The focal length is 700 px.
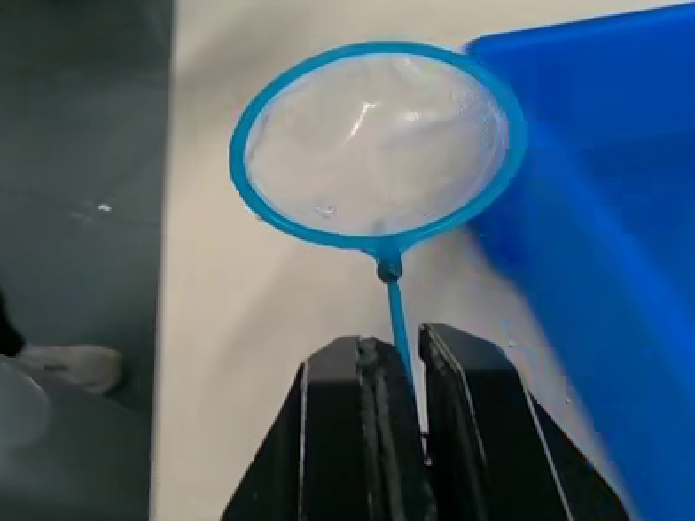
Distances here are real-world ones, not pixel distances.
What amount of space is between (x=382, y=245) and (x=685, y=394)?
0.259 feet

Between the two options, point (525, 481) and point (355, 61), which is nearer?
point (525, 481)

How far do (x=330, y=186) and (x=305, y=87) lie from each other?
2.8 cm

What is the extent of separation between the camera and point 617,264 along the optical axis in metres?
0.180

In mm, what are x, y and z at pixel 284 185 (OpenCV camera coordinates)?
(-15, -18, 171)

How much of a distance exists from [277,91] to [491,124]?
5.4 cm

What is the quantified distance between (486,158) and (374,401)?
106mm

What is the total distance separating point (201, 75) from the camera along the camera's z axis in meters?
0.446

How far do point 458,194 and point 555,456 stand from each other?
0.346ft

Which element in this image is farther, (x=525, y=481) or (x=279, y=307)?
(x=279, y=307)

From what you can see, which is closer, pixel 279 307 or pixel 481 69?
pixel 481 69

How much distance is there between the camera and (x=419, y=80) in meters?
0.183

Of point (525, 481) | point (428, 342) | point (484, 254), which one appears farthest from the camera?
point (484, 254)

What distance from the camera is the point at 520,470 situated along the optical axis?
0.062m

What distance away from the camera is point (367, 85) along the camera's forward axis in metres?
0.184

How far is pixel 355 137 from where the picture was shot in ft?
0.593

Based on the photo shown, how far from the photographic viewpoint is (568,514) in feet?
0.193

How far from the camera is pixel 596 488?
0.063 metres

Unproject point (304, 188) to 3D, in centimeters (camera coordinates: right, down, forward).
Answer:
(-1.1, -1.7, 17.2)

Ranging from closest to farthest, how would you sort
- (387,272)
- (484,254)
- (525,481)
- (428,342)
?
(525,481) → (428,342) → (387,272) → (484,254)

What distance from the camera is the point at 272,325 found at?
28.0cm

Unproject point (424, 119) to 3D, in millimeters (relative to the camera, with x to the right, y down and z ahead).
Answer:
(20, -36, 180)

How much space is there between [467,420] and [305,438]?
0.052 feet
